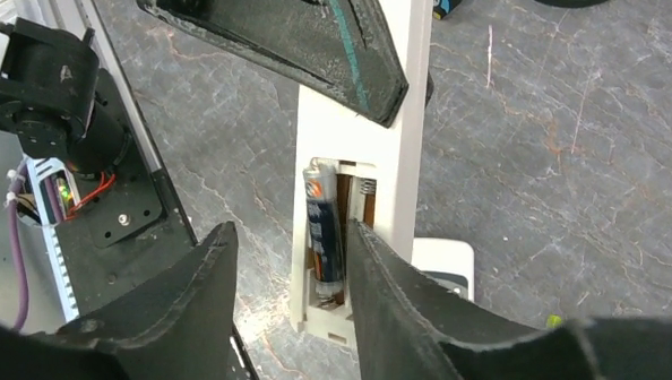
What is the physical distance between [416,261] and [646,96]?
0.239m

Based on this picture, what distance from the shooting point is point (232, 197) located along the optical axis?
435mm

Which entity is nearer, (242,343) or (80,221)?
(242,343)

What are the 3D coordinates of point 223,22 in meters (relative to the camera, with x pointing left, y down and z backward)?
(0.036, -0.054, -0.152)

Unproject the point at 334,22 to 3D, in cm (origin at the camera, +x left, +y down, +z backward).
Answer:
(0.1, -4.7, -13.6)

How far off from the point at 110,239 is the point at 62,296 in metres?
0.065

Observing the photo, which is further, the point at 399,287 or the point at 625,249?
the point at 625,249

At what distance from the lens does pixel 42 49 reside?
344 millimetres

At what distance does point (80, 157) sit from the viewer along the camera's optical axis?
0.409 meters

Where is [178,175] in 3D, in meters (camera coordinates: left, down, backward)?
(0.149, -0.013, -0.451)

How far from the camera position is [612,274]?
1.220 ft

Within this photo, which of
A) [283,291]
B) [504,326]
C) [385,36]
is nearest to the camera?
[504,326]

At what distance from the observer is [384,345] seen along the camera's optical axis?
0.282 feet

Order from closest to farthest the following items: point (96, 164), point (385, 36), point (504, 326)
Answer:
1. point (504, 326)
2. point (385, 36)
3. point (96, 164)

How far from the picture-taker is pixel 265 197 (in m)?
0.430

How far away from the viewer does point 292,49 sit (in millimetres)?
143

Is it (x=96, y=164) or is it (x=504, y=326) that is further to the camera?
(x=96, y=164)

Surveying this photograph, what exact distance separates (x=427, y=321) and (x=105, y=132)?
16.38 inches

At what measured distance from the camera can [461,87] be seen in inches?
17.55

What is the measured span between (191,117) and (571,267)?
14.01 inches

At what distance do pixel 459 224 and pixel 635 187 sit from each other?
0.442ft

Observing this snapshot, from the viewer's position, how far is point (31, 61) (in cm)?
33.9

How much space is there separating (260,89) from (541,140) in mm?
256
